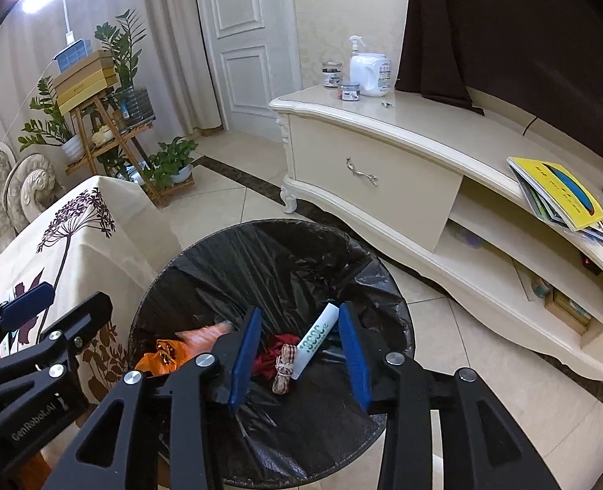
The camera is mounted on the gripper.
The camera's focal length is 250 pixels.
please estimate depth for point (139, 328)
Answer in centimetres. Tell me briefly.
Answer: Point (139, 328) lies at roughly 21.4 cm from the camera.
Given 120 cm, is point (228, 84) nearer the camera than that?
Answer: no
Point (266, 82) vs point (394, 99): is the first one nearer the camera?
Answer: no
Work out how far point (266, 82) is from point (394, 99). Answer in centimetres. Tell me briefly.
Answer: The segment joining point (266, 82) and point (394, 99) has a length of 102.4 cm.
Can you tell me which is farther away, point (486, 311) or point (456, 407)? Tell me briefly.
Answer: Depth comparison of point (486, 311) and point (456, 407): the farther is point (486, 311).
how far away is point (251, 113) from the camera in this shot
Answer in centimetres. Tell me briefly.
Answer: Point (251, 113) is at a depth of 166.7 cm.
